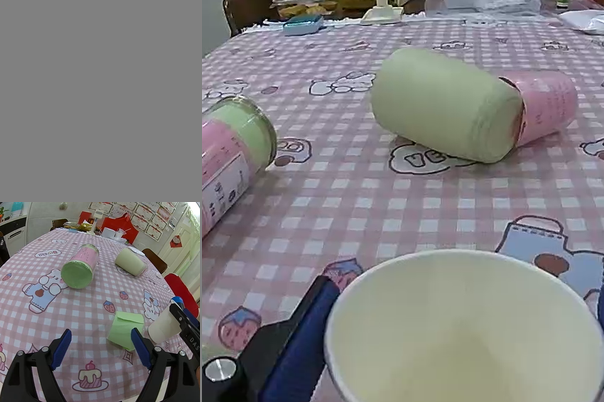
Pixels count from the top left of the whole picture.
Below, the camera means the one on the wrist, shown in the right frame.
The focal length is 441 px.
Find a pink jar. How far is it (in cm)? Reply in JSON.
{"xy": [548, 105], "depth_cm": 33.8}
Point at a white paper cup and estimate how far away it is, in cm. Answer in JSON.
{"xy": [467, 391], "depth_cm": 13.2}
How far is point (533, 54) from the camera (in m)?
0.58
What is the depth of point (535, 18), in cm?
74.8
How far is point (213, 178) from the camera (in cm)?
24.7
